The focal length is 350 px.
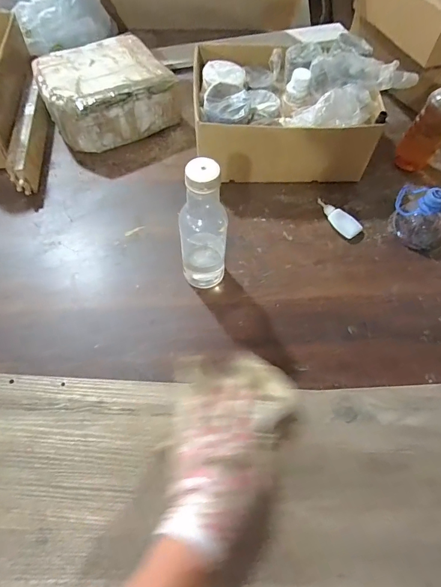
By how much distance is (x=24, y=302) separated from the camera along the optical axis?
525mm

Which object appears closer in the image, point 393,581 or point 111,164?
point 393,581

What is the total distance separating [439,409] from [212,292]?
1.112ft

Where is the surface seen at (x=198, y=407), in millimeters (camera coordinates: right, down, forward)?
(-25, 131, 404)

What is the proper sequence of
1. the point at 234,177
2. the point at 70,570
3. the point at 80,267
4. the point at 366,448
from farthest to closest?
the point at 234,177 > the point at 80,267 > the point at 366,448 > the point at 70,570

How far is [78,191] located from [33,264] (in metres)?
0.161

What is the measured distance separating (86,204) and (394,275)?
53.5 centimetres

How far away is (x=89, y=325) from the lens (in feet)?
1.681

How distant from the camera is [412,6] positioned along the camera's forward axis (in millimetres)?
628

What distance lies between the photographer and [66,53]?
667 millimetres

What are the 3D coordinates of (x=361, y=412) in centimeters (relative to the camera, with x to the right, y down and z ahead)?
(17.6, 14.9, 44.1)

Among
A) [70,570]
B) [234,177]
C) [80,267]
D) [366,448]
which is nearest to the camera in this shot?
[70,570]

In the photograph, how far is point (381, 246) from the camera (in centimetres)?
60.6

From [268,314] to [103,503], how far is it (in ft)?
1.034

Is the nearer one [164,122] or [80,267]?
[80,267]

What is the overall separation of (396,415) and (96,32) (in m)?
0.942

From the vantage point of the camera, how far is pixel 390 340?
1.707 feet

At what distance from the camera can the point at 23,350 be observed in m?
0.487

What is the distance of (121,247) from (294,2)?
1330mm

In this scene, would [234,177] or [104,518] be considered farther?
[234,177]

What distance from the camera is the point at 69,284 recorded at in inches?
21.39

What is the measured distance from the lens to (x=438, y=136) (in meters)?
0.624

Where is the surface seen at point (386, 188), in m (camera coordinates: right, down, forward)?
(0.315, -0.201, 0.675)
